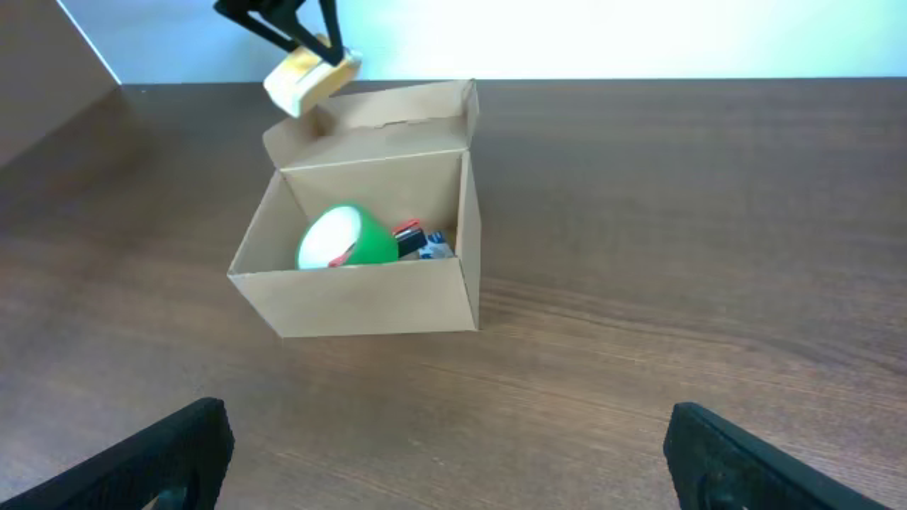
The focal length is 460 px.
<question>distance left right from fingers to the green roll seen at (345, 231)? A rough figure will do.</question>
<answer>The left-right offset of the green roll seen at (345, 231) with respect to the end effector is 4 inches left.</answer>
<question>How far forward, along the gripper's axis, is the green roll seen at (345, 231) from the tips of the jaws? A rough figure will do.</question>
<answer>Looking down the gripper's axis, the fingertips are behind the green roll seen at (345, 231) by 12 inches.</answer>
